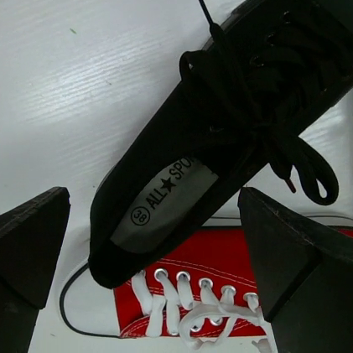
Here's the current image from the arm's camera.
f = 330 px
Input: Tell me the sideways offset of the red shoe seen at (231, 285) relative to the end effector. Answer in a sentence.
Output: The lateral offset of the red shoe seen at (231, 285) from the gripper fingertips is 49 mm right.
